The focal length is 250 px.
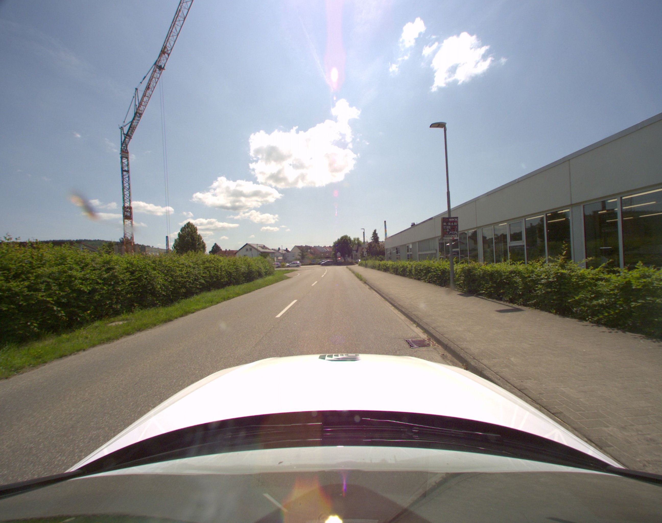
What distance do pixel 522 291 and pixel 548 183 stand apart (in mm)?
4160

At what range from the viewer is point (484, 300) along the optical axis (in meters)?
7.22

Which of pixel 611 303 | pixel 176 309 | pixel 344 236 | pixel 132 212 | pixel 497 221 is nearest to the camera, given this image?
pixel 611 303

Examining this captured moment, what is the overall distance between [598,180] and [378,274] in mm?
15767

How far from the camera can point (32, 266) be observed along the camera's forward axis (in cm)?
595

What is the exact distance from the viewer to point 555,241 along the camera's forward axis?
10.6m

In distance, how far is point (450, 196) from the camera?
32.6ft

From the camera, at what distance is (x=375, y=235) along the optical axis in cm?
6131

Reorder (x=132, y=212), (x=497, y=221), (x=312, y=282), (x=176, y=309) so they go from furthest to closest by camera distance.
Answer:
(x=132, y=212) → (x=312, y=282) → (x=497, y=221) → (x=176, y=309)

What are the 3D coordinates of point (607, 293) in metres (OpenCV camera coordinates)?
(4.76, 0.57, 4.34)

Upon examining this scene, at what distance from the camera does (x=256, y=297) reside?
1175cm

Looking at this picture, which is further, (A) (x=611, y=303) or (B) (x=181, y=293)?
(B) (x=181, y=293)

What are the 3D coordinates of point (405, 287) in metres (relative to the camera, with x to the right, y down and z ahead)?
(3.29, 1.28, 11.62)

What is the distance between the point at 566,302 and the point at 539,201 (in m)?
5.43

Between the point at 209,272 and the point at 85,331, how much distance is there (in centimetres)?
793

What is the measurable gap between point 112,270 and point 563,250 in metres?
12.5

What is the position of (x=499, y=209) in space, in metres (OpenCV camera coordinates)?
(7.39, -2.26, 11.14)

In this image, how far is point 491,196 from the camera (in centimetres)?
1165

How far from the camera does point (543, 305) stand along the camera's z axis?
5855mm

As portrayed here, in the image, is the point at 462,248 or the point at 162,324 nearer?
the point at 162,324

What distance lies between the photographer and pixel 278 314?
7.38 m

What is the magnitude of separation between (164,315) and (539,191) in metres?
13.4

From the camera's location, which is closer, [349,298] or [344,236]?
[349,298]
